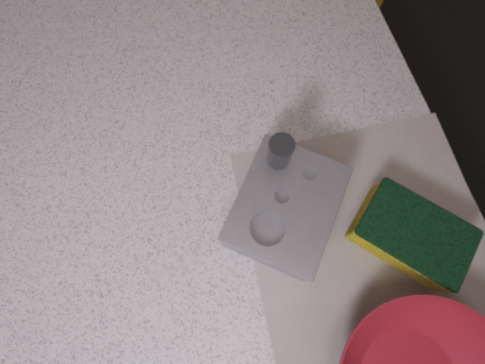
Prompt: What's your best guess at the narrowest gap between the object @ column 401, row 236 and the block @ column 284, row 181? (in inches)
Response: 1.1 in

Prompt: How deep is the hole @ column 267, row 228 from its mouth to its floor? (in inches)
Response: 0.3 in

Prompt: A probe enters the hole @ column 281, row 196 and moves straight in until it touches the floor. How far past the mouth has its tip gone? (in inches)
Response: 0.3 in

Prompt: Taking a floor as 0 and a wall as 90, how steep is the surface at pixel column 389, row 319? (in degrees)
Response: 45 deg

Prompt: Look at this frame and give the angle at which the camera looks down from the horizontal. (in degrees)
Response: 73 deg

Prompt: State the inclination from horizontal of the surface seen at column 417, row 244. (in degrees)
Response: 0 deg

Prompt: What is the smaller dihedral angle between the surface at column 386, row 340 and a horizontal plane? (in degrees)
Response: 0 deg

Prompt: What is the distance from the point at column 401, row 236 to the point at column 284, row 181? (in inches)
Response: 5.2 in

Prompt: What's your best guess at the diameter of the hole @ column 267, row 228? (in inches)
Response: 1.3 in

